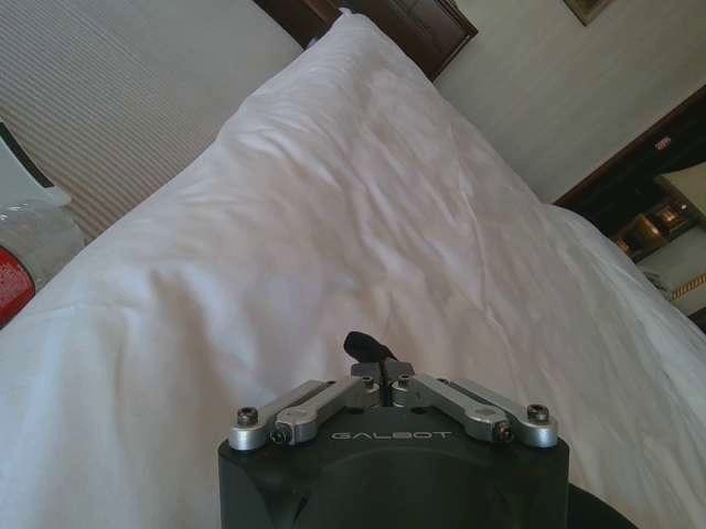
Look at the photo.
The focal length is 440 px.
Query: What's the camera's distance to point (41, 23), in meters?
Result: 0.554 m
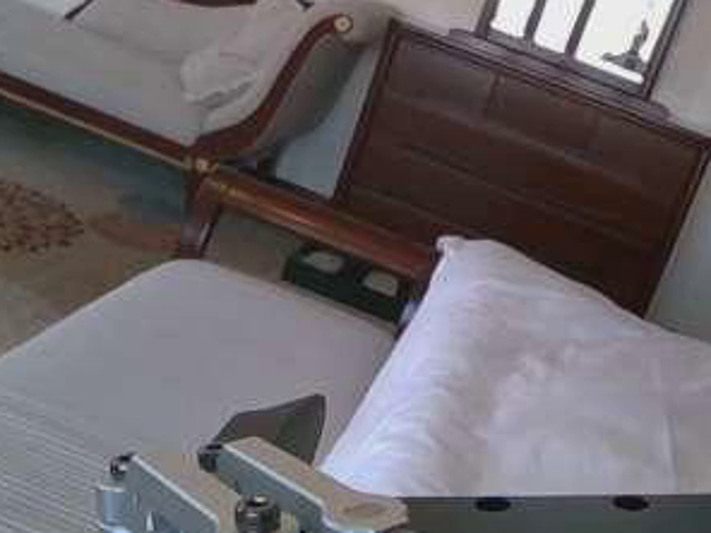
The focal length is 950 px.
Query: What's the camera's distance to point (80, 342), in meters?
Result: 1.333 m
